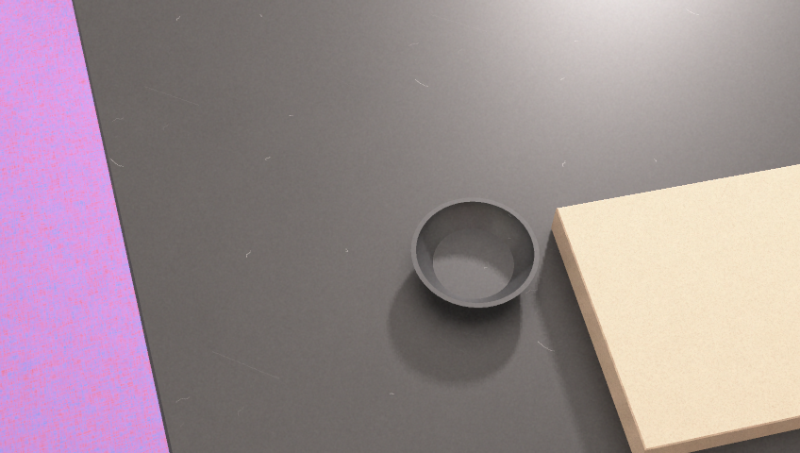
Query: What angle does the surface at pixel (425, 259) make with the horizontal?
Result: Roughly 50 deg.
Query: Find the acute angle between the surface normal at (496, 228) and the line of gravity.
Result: Roughly 45 deg.
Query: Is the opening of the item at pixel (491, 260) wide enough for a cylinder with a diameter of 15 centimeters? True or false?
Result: False.
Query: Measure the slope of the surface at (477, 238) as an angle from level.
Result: Roughly 0 deg.
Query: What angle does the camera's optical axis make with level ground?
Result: Roughly 57 deg.
